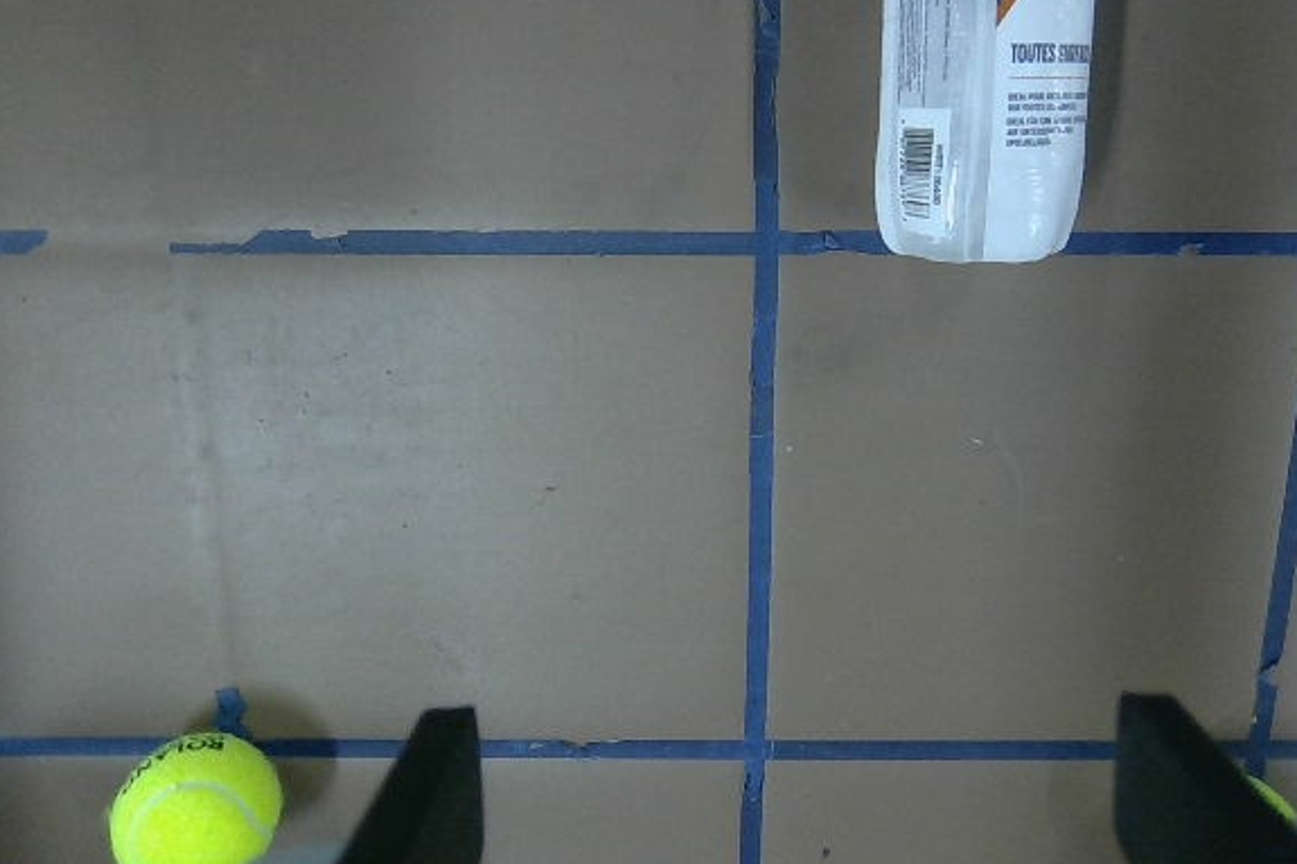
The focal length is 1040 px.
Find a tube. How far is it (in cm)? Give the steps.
Pixel: (991, 32)
Edge pixels: (882, 30), (1092, 37)
Apparent size = √((1092 - 882)² + (37 - 30)²) = 210 px
Real size ≈ 7.2 cm
Distance from the camera = focal length · real size / apparent size = 1040 · 7.2 / 210 = 35.7 cm
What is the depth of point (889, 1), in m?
0.373
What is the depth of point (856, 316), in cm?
44.5
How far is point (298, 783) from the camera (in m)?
0.496
